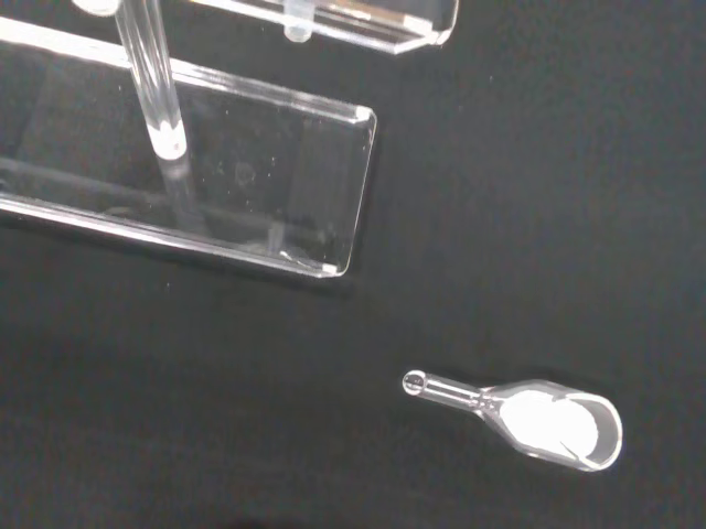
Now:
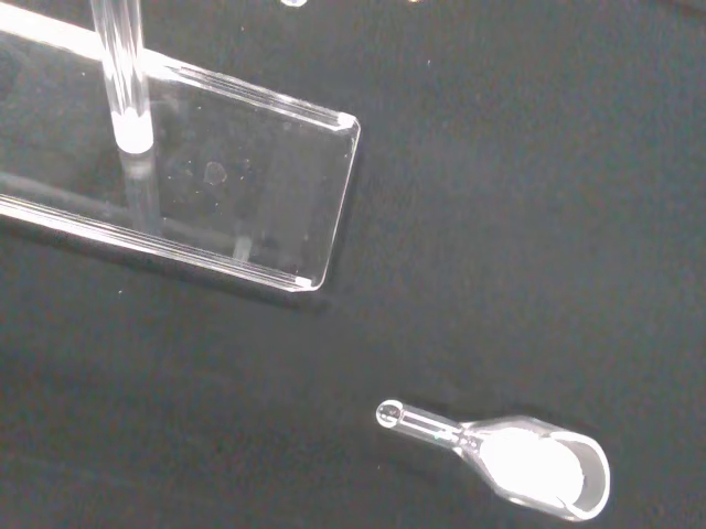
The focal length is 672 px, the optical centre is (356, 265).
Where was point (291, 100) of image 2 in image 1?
[311, 97]
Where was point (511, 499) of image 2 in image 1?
[529, 454]
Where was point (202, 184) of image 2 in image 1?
[233, 182]
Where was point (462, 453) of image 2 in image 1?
[482, 415]
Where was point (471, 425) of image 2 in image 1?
[490, 390]
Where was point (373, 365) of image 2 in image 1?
[397, 340]
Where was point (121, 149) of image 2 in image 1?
[159, 156]
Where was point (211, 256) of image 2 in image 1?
[246, 249]
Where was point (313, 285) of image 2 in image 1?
[339, 271]
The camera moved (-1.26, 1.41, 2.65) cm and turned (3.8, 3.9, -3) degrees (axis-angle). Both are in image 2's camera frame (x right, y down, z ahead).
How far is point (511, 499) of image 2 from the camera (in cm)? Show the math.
In image 1: (529, 454)
Lens distortion: small
Corrected for the turn = (529, 454) rotated by (-3.8, -3.9, 3) degrees = (473, 508)
Disparity in x = 473 - 511 = -38 px
Pixels from centre = 473 - 356 = 117 px
Depth = (focal length * move right - pixels from centre * move ahead) / disparity = (672 * (-1.26) - 117 * 2.65) / (-38) = (-846.72 - 310.05) / (-38) = -1156.77 / (-38) = 30.4 cm
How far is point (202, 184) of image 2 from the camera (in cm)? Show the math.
In image 1: (233, 182)
Lens distortion: small
Corrected for the turn = (233, 182) rotated by (-3.8, -3.9, 3) degrees = (189, 218)
Disparity in y = 218 - 184 = 34 px
Pixels from centre = 218 - 265 = -47 px
Depth = (focal length * move down - pixels from centre * move ahead) / disparity = (672 * 1.41 - (-47) * 2.65) / 34 = (947.52 - (-124.55)) / 34 = 1072.07 / 34 = 31.5 cm
